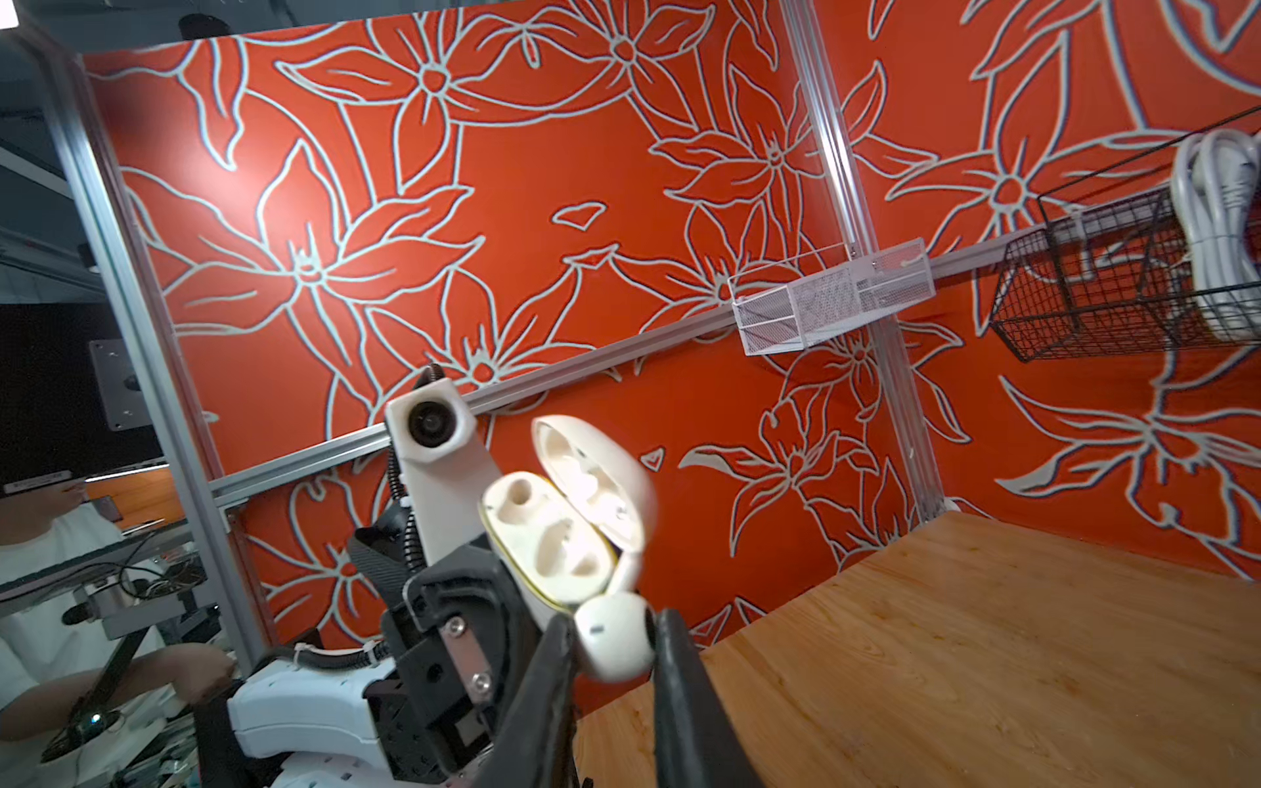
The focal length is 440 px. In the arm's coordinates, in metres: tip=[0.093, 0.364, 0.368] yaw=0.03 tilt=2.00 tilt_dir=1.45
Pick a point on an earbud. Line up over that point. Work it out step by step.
Earbud: at (615, 622)
Going straight down, the gripper lands at: (610, 633)
Offset right in the picture ≈ 0.003 m
Offset up in the picture ≈ -0.006 m, after correcting for the viewing angle (in raw pixels, the point is above the landing spot)
Picture right, in the arm's axes = (cos(yaw), sin(yaw)) = (cos(0.03), sin(0.03)) = (1.000, 0.030)
Picture up, in the arm's axes = (-sin(yaw), cos(yaw)) = (-0.030, 1.000)
Move = offset right * picture right + offset up * picture up = 0.003 * (1.000, 0.030) + (-0.006) * (-0.030, 1.000) = (0.003, -0.006) m
New position = tip + move = (0.093, 0.364) + (0.003, -0.006) = (0.096, 0.358) m
Length of the move = sqrt(0.003^2 + (-0.006)^2) = 0.007 m
Already lined up (within 0.02 m)? 0.007 < 0.02, so yes
